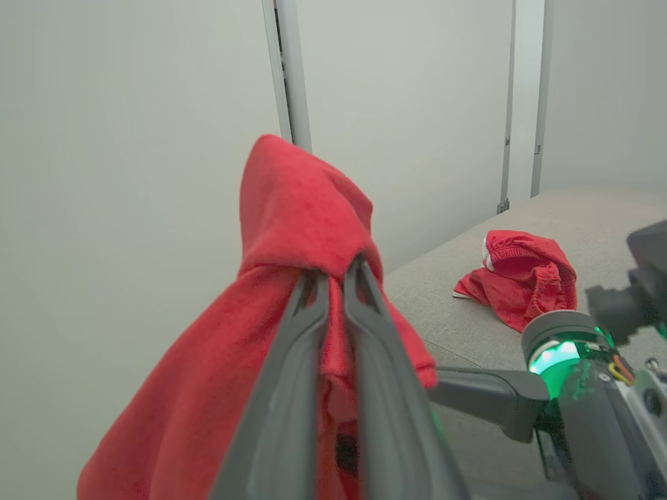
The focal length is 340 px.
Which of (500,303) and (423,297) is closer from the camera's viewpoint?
(500,303)

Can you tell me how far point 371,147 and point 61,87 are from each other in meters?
0.653

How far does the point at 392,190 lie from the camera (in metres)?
1.008

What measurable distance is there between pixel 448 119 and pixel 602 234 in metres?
0.608

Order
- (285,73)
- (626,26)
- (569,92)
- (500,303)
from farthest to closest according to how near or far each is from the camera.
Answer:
(569,92) → (626,26) → (285,73) → (500,303)

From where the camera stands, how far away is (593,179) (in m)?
1.124

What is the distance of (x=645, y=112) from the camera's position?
959 millimetres

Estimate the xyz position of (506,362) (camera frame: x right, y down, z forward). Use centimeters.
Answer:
(21.3, 13.9, 41.6)

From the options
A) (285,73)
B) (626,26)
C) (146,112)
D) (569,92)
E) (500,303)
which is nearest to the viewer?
(500,303)

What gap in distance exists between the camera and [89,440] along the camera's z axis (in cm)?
61.1

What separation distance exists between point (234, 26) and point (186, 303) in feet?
1.725

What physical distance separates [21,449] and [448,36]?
1374mm

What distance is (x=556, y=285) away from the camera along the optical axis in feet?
1.418

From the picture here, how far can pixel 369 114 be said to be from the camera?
872 mm

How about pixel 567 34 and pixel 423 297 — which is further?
pixel 567 34

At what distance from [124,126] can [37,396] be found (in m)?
0.450

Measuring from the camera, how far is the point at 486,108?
1253 mm

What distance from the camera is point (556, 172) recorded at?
1.210 m

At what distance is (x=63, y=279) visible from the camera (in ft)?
1.742

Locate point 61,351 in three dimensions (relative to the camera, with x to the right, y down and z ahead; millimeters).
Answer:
(-436, 163, 551)

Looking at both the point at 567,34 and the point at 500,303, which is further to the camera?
the point at 567,34

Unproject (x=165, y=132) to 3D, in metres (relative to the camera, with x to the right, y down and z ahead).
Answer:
(-0.284, -0.200, 0.576)

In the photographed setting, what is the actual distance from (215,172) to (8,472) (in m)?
0.596
